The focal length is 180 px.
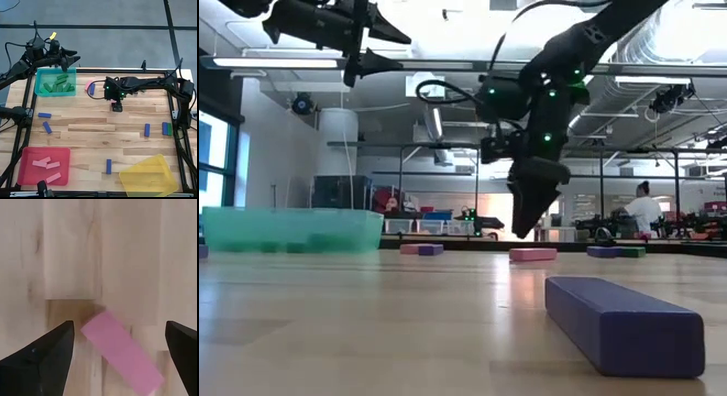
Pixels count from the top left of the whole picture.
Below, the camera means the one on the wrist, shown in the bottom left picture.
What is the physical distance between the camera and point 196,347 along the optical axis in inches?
2.93

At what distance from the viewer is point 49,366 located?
69mm

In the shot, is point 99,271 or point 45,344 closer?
point 45,344

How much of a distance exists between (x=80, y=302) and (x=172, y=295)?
0.07 metres

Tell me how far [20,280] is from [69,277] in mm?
38

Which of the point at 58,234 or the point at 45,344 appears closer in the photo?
the point at 45,344

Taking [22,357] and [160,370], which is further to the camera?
[160,370]

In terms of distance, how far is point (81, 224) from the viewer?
13.6 cm

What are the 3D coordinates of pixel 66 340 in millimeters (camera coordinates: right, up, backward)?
(-15, -21, -87)

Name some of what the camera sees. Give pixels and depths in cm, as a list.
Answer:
- pink block (120,353): 13.5 cm

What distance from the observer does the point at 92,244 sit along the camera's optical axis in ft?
0.45

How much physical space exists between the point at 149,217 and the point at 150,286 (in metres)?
0.05

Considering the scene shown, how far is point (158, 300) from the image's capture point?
0.14 metres

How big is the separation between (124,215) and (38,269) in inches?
3.11

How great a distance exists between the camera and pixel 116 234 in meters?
0.14

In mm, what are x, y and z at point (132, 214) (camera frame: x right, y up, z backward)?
(27, 65, -137)

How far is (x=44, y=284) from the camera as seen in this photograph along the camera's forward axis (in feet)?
0.46

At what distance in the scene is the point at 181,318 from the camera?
146 millimetres
